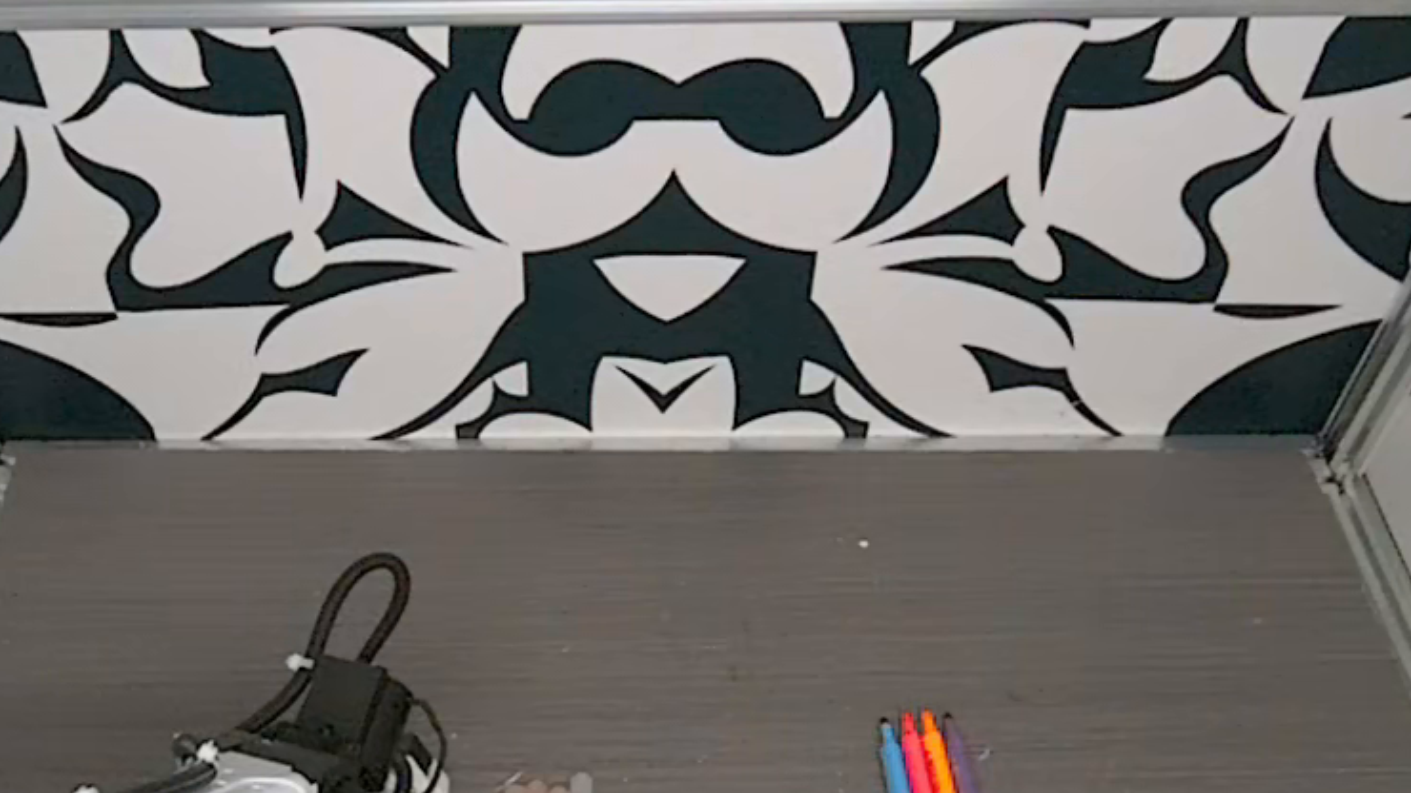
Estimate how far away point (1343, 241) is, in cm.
113.0
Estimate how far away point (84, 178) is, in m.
1.074
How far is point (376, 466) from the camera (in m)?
1.268
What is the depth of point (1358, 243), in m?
1.129
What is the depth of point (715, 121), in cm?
105.1
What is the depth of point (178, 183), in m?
1.084
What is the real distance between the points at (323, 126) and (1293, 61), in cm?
69.0
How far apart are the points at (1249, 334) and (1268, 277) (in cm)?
5.9
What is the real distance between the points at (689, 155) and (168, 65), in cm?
37.3
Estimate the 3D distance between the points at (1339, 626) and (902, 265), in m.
0.443
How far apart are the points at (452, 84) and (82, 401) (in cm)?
43.8
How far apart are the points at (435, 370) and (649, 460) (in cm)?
19.7
